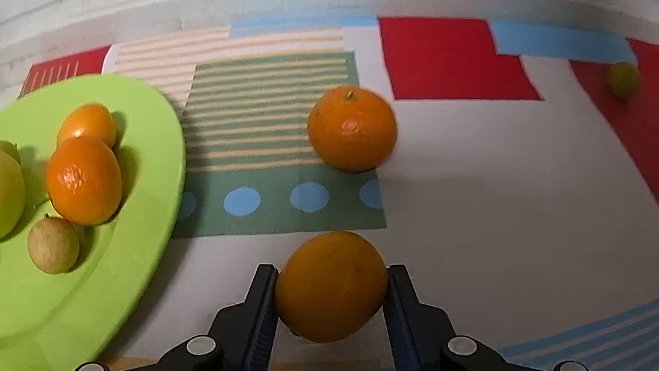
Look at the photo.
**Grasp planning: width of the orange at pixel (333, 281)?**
33 millimeters or so.

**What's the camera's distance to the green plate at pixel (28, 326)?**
Maybe 118 millimeters.

